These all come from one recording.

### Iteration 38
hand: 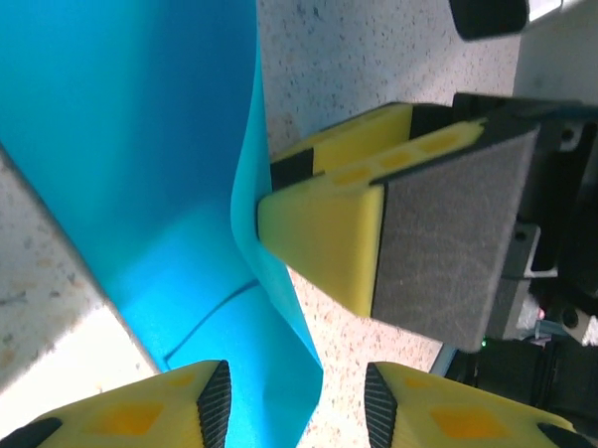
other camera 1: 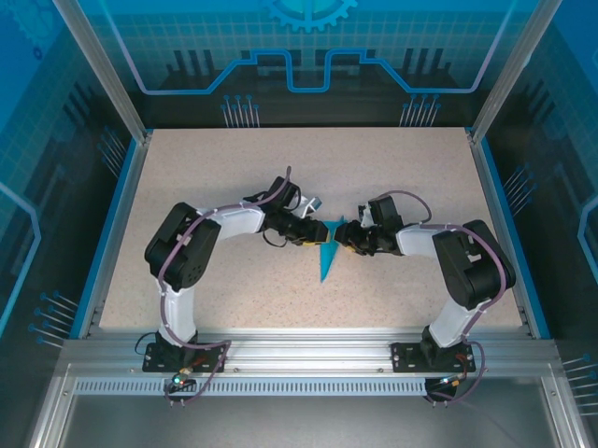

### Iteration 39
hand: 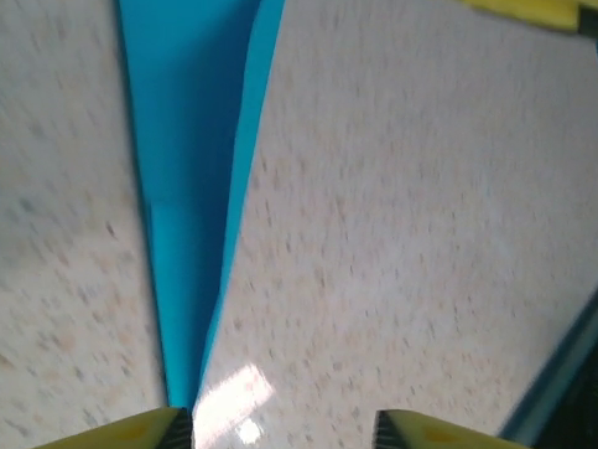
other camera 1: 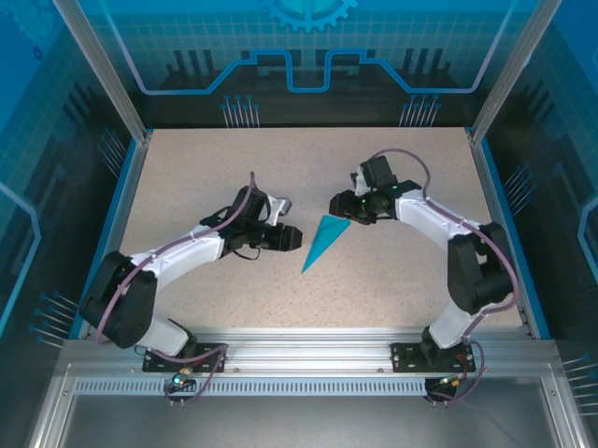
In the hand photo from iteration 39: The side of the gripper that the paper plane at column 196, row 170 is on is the left.
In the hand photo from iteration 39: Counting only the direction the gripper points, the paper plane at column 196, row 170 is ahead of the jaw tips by 5 inches.
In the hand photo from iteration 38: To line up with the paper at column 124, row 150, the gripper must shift left.
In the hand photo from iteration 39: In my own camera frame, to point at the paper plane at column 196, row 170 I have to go up.
